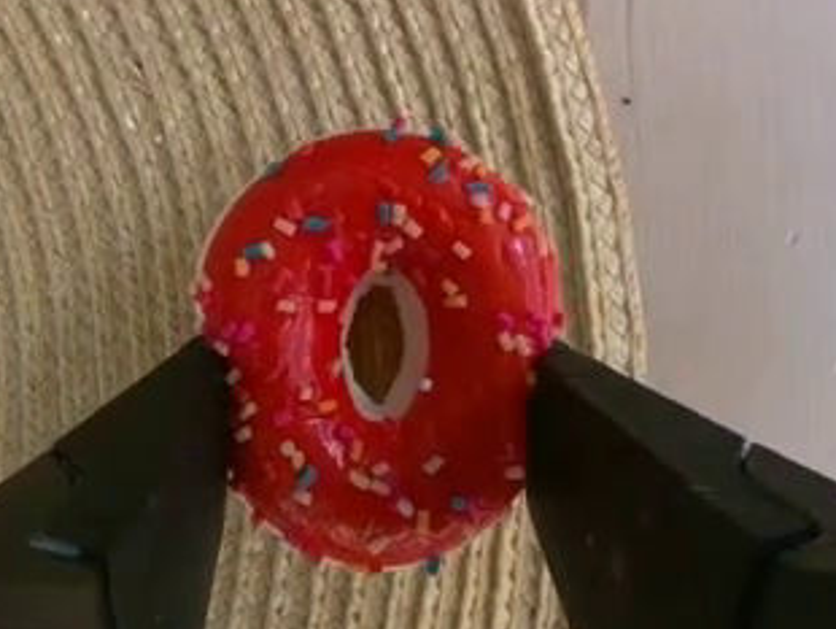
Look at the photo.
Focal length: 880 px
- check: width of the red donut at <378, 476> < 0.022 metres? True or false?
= false
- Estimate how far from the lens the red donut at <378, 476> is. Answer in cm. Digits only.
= 9.6
